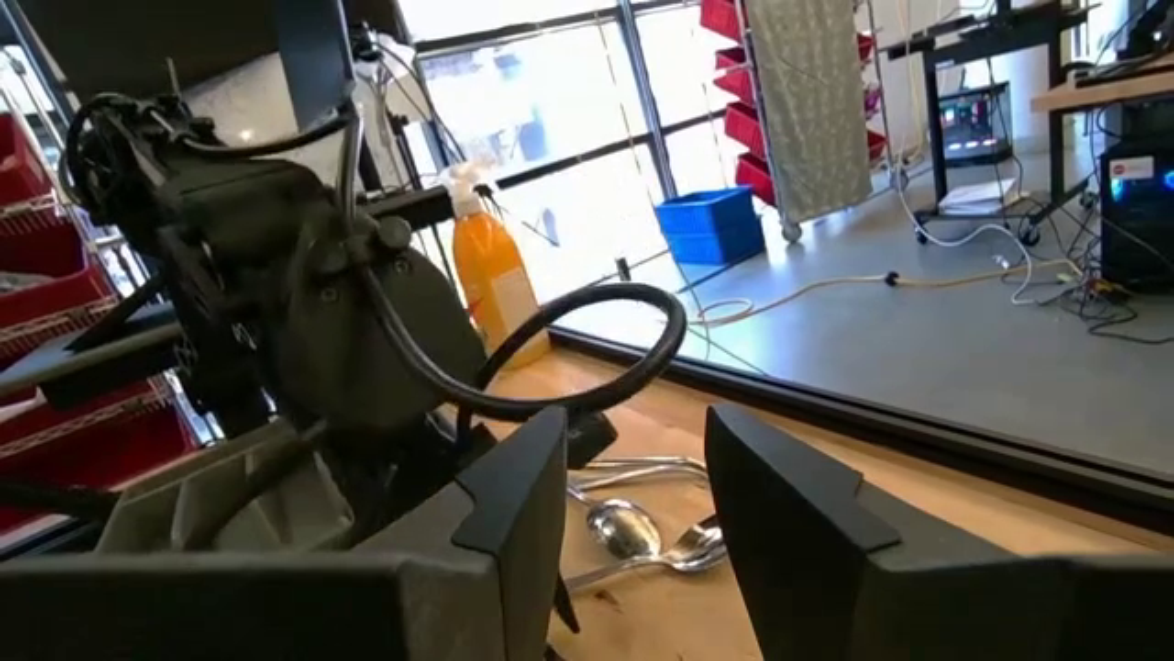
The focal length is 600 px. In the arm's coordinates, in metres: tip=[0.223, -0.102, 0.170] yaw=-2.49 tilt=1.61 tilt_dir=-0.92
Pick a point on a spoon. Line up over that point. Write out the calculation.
Spoon: at (694, 553)
Where the gripper would land: below the image
Error right in the image ≈ 0.002 m
Error up in the image ≈ 0.194 m
Image right, in the arm's axes = (cos(yaw), sin(yaw)) = (cos(-2.49), sin(-2.49)) = (-0.795, -0.606)
Image up, in the arm's axes = (-sin(yaw), cos(yaw)) = (0.606, -0.795)
Move = error right × image right + error up × image up = 0.002 × (-0.795, -0.606) + 0.194 × (0.606, -0.795) = (0.116, -0.155) m
Target = tip + move = (0.223, -0.102) + (0.116, -0.155) = (0.339, -0.257) m
Distance to move = √(0.116² + (-0.155)²) = 0.194 m
Lined up already (within 0.02 m)? 0.194 ≥ 0.02, so no
